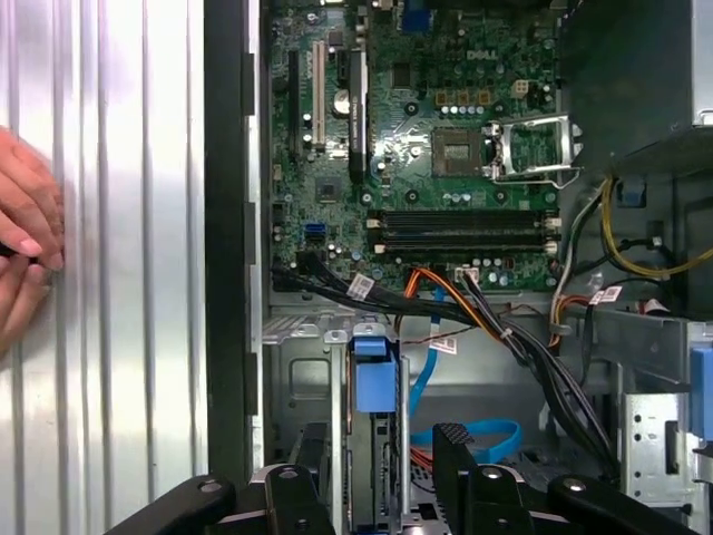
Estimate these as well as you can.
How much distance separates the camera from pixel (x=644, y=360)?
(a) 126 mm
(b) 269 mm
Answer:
b
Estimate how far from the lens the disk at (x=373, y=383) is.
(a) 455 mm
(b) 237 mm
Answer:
b
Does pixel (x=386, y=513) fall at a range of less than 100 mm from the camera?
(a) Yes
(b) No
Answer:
b
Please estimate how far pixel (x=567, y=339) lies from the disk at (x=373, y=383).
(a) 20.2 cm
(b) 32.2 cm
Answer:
a
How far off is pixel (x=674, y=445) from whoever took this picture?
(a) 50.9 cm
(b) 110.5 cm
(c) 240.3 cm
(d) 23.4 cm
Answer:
d
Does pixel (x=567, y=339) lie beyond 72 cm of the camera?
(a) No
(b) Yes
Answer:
a
